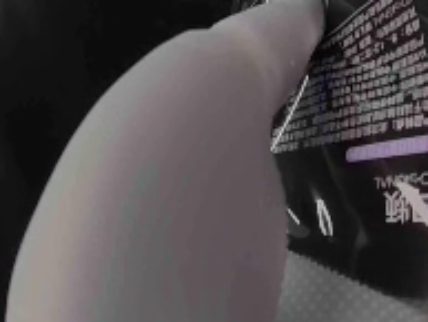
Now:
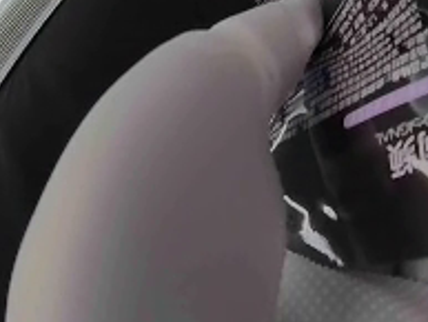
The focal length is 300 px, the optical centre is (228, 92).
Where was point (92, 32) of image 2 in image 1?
out of view
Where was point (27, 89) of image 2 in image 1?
[1, 15]
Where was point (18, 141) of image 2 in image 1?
out of view
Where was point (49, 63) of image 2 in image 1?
out of view
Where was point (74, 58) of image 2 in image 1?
out of view
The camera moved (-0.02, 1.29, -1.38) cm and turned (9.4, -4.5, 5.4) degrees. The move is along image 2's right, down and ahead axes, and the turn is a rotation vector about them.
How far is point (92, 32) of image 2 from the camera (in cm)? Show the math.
In image 1: out of view, so can't triangulate
Depth ≈ 108.9 cm
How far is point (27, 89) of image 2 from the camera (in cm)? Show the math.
In image 1: (1, 15)
Lens distortion: too large to triangulate
Depth ≈ 100.2 cm
